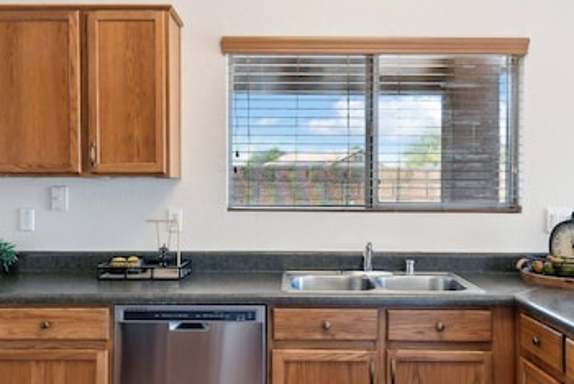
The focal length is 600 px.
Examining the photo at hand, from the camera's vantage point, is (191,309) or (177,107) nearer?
(191,309)

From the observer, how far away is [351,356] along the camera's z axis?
7.91 ft

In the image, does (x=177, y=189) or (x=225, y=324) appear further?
(x=177, y=189)

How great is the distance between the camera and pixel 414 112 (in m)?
3.10

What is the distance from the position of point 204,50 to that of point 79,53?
0.62m

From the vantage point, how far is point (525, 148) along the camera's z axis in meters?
3.04

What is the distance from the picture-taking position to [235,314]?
2407mm

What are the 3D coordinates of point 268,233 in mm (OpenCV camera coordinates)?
(-95, 213, 3064)

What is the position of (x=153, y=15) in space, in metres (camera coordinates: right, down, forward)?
(-0.59, -0.78, 2.73)

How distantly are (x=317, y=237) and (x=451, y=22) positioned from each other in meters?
1.27

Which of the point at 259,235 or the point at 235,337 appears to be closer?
the point at 235,337

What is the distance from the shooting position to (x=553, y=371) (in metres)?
2.08

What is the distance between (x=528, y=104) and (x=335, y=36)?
103 cm

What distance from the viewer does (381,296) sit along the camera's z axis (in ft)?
7.92

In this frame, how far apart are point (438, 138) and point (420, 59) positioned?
0.41m

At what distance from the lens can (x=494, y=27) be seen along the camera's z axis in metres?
3.03

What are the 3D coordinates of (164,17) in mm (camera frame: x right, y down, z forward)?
(-545, -779, 2734)

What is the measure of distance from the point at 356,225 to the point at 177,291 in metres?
1.02

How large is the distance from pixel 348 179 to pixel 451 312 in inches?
37.3

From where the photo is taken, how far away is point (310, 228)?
10.1 feet

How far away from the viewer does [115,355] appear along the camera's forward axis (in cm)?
241
